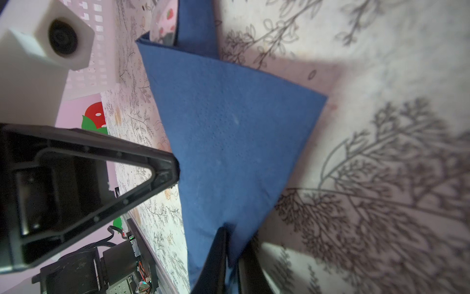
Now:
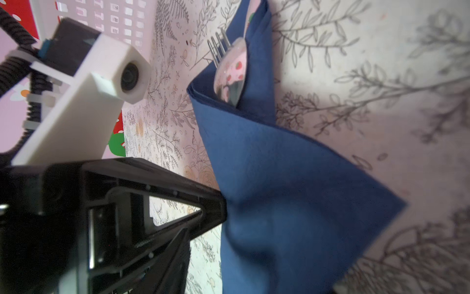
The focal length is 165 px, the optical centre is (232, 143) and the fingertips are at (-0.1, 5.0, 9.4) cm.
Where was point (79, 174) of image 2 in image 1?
[0, 135]
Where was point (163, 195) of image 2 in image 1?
[106, 157]
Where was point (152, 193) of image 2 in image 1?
[93, 154]
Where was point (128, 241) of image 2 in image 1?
[75, 208]
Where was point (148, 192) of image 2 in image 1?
[89, 154]
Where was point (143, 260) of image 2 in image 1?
[87, 224]
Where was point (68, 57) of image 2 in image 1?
out of view
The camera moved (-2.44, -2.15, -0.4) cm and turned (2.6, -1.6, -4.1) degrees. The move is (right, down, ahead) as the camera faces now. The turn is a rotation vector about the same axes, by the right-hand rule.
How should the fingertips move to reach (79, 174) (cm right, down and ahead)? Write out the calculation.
In image 1: (0, 135)
Lens distortion: small
Corrected for the turn = (0, 135) rotated by (-2.6, 1.6, 4.1) degrees = (15, 127)
Disparity in x = 15 - 79 = -64 px
Pixels from centre = 15 - 232 = -217 px
Depth = (focal length · move right - pixels from centre · move ahead) / disparity = (165 · (-2.44) - (-217) · (-0.4)) / (-64) = (-402.6 - 86.8) / (-64) = -489.4 / (-64) = 7.6 cm
Right of the camera = (x - centre x) · depth / focal length = (79 - 232) · 7.6 / 165 = -7.0 cm
Down from the camera = (y - centre y) · depth / focal length = (174 - 143) · 7.6 / 165 = 1.4 cm
From the fingertips = (right, down, depth) - fingertips = (-7.0, 1.4, 7.6) - (-0.1, 5.0, 9.4) = (-6.9, -3.6, -1.8) cm
Between the fingers? no
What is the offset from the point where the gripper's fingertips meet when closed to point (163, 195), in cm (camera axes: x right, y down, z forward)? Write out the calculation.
In image 1: (106, 157)
Lens distortion: small
Corrected for the turn = (106, 157) rotated by (-2.6, 1.6, 4.1) degrees = (112, 155)
Disparity in x = 112 - 163 = -51 px
Pixels from centre = 112 - 232 = -120 px
Depth = (focal length · move right - pixels from centre · move ahead) / disparity = (165 · (-2.44) - (-120) · (-0.4)) / (-51) = (-402.6 - 48) / (-51) = -450.6 / (-51) = 8.8 cm
Right of the camera ≈ -3.7 cm
Down from the camera ≈ 2.6 cm
From the fingertips = (right, down, depth) - fingertips = (-3.7, 2.6, 8.8) - (-0.1, 5.0, 9.4) = (-3.6, -2.4, -0.6) cm
Between the fingers? no
